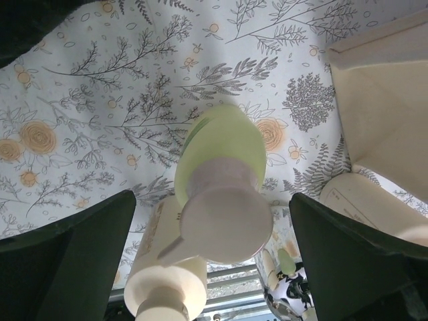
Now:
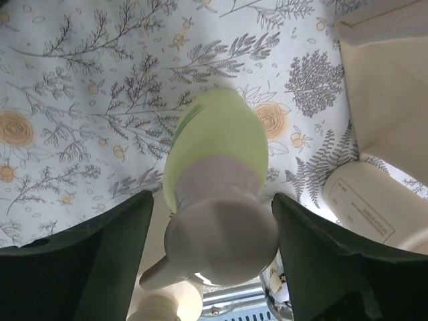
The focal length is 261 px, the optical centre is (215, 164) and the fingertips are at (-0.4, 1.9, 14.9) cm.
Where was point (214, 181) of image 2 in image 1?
[219, 178]
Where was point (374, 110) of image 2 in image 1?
[363, 126]
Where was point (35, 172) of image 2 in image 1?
[54, 177]
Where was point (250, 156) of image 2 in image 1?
[250, 159]
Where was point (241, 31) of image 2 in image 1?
[243, 56]
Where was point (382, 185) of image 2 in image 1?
[373, 194]
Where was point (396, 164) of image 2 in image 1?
[382, 173]
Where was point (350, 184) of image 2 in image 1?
[343, 193]
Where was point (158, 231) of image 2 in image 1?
[168, 223]
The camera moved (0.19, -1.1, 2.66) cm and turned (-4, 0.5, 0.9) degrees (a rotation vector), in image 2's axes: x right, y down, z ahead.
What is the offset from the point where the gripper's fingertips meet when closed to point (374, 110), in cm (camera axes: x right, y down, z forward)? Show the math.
Same point in image 1: (363, 126)
Lens distortion: small
Without the rotation = (363, 126) rotated by (4, -0.5, -0.9) degrees = (361, 105)
Parallax in x = 361 - 374 = -13 px
Pixels from centre = 361 - 215 = 146 px
Depth = (focal length × move right - pixels from centre × move ahead) / parallax = (261 × 0.19 - 146 × 2.66) / (-13) = (49.59 - 388.36) / (-13) = -338.77 / (-13) = 26.1 cm
Right of the camera ≈ 16.2 cm
Down from the camera ≈ -5.4 cm
From the fingertips = (right, down, depth) - fingertips = (16.2, -5.4, 26.1) - (-0.4, 1.9, 14.9) = (16.6, -7.3, 11.2) cm
If I closed now, would that point be between the fingertips? no
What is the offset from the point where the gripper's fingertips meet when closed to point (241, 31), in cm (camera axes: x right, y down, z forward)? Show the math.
Same point in image 1: (243, 56)
Lens distortion: small
Without the rotation = (243, 56) rotated by (4, -0.5, -0.9) degrees = (240, 34)
Parallax in y = 34 - 31 = 3 px, too small to triangulate
Depth by eye ≈ 23.8 cm
Right of the camera = (x - centre x) × depth / focal length = (241 - 215) × 23.8 / 261 = 2.4 cm
Down from the camera = (y - centre y) × depth / focal length = (31 - 164) × 23.8 / 261 = -12.1 cm
From the fingertips = (right, down, depth) - fingertips = (2.4, -12.1, 23.8) - (-0.4, 1.9, 14.9) = (2.8, -14.0, 8.9) cm
If I closed now, would that point be between the fingertips? no
